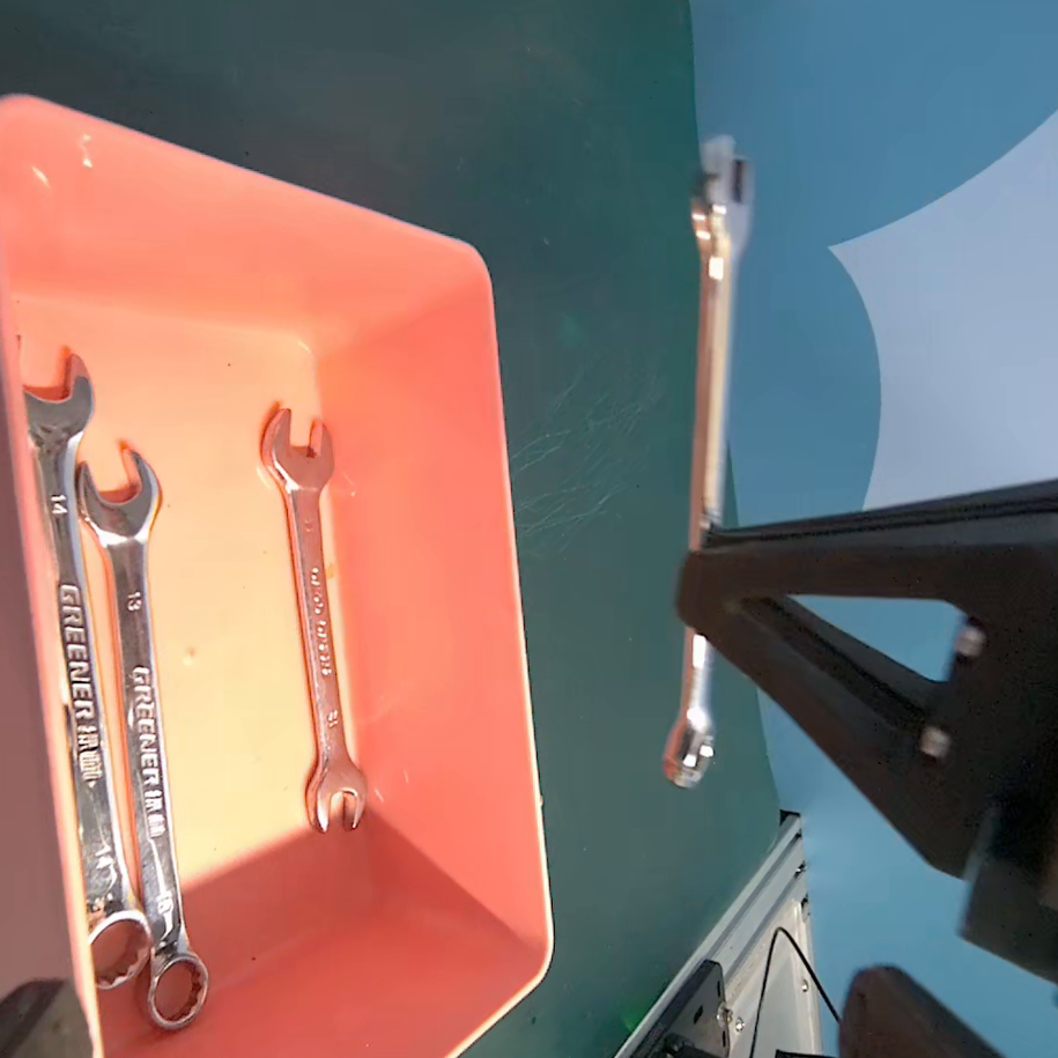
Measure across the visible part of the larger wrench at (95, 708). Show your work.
Real size: about 16.3 cm
Edges: (58, 398), (128, 980)
Size in the image = sqrt((128 - 58)^2 + (980 - 398)^2) = 586 px
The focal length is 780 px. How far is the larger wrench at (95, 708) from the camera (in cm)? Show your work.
Depth = focal length * real size / size in the image = 780 * 16.3 / 586 = 21.7 cm
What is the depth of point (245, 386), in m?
0.28
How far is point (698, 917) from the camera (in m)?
0.54
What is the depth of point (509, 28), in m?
0.41
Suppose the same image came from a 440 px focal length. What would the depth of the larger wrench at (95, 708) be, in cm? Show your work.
Depth = focal length * real size / size in the image = 440 * 16.3 / 586 = 12.2 cm
